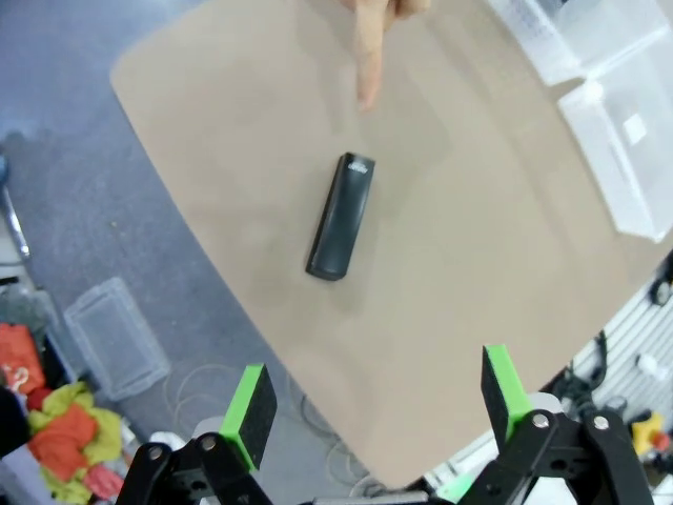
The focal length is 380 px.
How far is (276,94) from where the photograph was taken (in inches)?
13.89

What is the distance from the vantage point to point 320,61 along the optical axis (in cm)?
35.5

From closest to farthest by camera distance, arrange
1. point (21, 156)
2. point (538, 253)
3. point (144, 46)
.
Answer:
1. point (144, 46)
2. point (538, 253)
3. point (21, 156)

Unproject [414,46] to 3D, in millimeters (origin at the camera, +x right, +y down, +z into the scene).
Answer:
(83, -231, 366)

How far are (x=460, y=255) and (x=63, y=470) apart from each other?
1397 mm

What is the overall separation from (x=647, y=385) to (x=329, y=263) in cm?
79.7

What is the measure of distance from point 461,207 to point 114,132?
1296 mm

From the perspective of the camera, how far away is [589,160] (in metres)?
0.397

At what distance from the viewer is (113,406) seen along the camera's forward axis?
1212 millimetres

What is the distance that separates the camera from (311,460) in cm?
135.1

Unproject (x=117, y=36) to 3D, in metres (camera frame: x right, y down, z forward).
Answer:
(-0.869, -0.873, 1.136)

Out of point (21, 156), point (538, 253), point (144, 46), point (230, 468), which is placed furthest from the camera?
point (21, 156)

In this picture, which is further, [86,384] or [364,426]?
[86,384]

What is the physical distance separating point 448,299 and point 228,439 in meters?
0.323

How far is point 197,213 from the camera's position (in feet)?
1.152

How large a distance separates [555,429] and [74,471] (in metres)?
1.475

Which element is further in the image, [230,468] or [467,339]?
[467,339]

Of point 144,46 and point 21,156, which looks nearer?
point 144,46

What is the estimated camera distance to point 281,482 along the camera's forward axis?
4.430 ft

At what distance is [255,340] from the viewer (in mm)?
1274

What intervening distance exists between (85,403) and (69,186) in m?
0.786

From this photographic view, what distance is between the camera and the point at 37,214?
1.145 m

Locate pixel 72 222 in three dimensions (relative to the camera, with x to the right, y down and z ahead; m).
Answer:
(-0.988, -0.134, 1.170)
